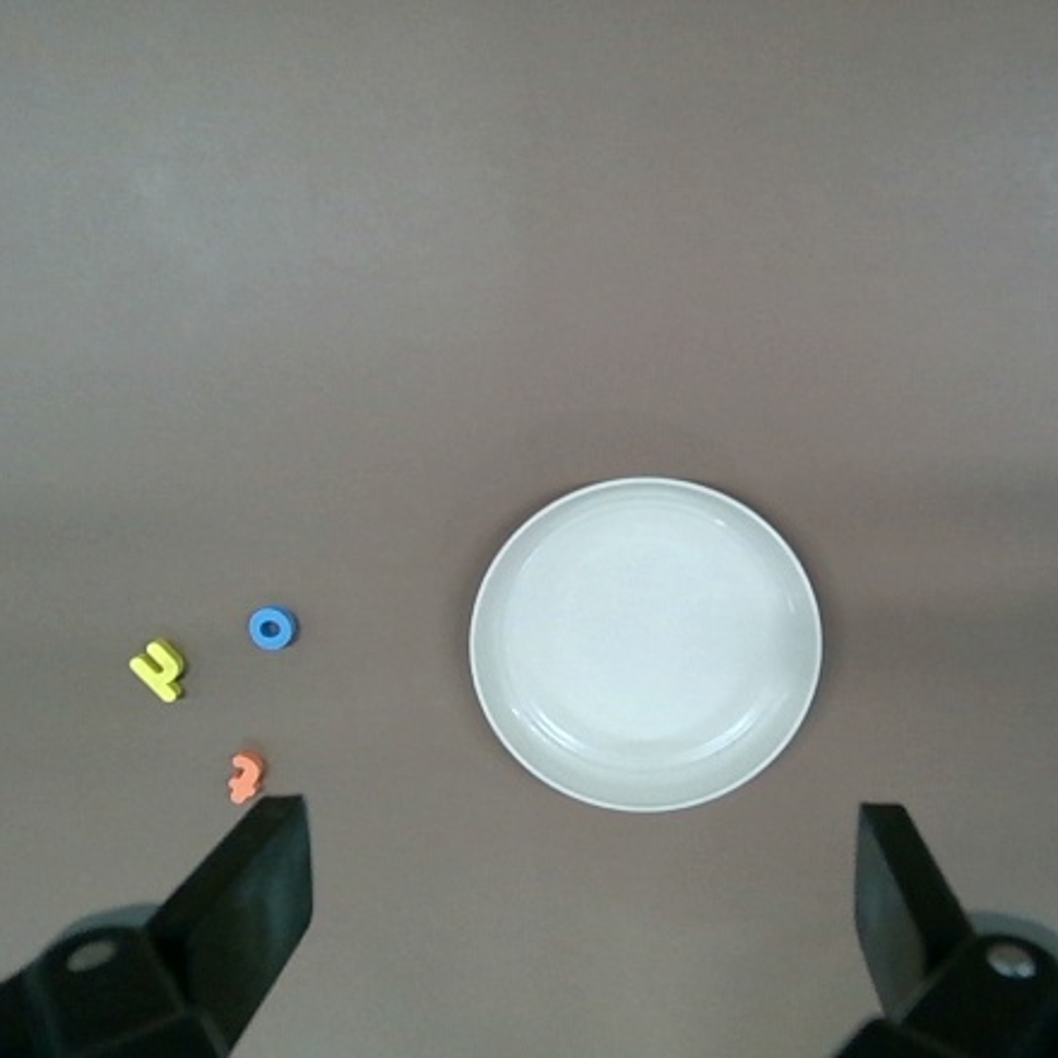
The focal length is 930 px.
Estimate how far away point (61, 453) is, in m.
0.531
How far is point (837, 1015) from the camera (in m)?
0.593
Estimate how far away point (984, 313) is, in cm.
51.5
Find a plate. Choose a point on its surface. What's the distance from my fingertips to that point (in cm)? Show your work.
Where the fingertips would meet: at (591, 823), depth ≈ 16.4 cm
Plate: at (643, 623), depth ≈ 54.2 cm
Ahead = object depth - fingertip depth = 54.2 - 16.4 = 37.8 cm
Right of the fingertips ≈ 0.5 cm
Down from the fingertips ≈ 2.1 cm
Total distance = sqrt(ahead^2 + right^2 + down^2) = sqrt(37.8^2 + 0.5^2 + 2.1^2) = 37.9 cm
